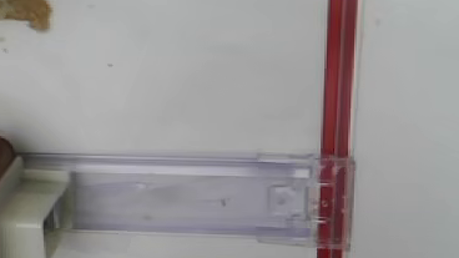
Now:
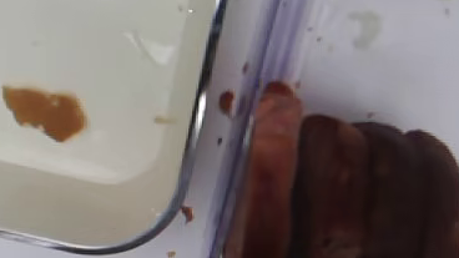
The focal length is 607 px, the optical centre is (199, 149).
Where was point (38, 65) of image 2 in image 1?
out of view
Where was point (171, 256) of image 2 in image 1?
out of view
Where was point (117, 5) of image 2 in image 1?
out of view
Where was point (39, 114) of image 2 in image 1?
out of view
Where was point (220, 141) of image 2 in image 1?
out of view
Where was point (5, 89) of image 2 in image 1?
out of view
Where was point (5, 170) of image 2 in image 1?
out of view
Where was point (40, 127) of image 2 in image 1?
out of view
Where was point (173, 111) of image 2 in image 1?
out of view
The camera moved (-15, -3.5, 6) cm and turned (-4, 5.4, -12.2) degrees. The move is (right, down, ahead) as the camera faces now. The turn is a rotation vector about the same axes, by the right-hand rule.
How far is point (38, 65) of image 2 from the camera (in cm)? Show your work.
Same point in image 1: out of view, so can't triangulate
Estimated depth ~ 17.9 cm
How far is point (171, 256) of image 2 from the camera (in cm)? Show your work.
Same point in image 1: out of view, so can't triangulate
Estimated depth ~ 20.5 cm
